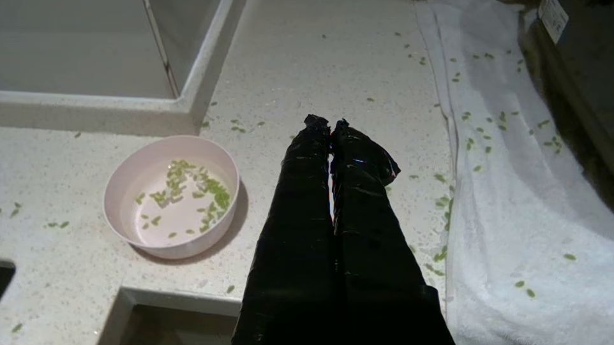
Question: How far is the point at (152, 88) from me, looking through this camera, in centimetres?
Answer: 42.4

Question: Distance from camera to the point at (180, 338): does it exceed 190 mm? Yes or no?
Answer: yes

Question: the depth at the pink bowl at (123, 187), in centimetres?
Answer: 37.6

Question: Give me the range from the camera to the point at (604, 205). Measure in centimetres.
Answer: 39.5

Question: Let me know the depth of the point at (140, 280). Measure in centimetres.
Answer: 35.2

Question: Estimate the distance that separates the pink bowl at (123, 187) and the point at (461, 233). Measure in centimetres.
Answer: 30.9

